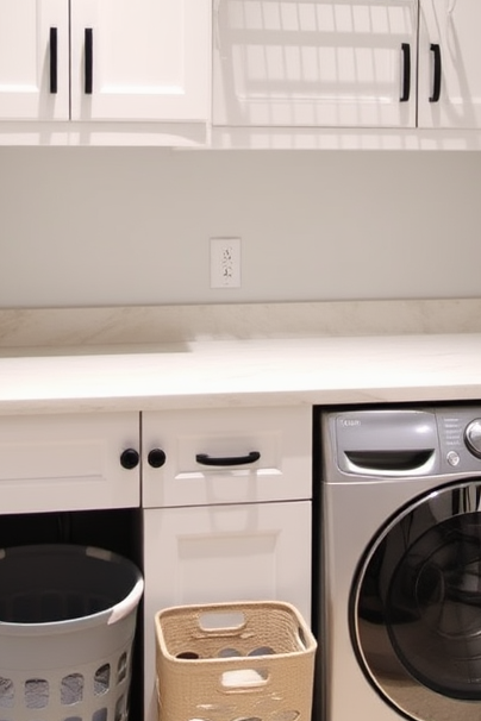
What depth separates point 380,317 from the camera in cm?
276

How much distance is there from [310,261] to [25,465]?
0.97 metres

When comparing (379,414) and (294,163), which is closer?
(379,414)

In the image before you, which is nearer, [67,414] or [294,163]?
[67,414]

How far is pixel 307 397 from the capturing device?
214cm

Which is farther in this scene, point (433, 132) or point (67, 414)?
point (433, 132)

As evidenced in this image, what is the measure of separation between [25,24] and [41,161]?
0.44 meters

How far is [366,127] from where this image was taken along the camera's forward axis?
8.00 ft

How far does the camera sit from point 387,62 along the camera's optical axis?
2.43 m

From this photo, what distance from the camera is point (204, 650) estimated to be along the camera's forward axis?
7.37 feet

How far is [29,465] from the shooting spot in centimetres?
211

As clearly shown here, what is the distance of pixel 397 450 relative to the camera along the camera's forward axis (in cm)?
215

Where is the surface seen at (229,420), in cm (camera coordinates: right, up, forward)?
(-2, -11, 216)

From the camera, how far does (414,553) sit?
7.23 ft

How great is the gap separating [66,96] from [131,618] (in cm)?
105

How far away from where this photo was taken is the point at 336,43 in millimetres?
2401

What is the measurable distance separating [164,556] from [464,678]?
2.14 feet

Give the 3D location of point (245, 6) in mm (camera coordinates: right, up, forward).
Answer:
(13, 810, 2363)

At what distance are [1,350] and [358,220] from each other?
950mm

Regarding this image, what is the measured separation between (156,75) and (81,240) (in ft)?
1.73

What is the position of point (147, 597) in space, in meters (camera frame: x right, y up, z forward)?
(-0.19, -0.46, 2.22)
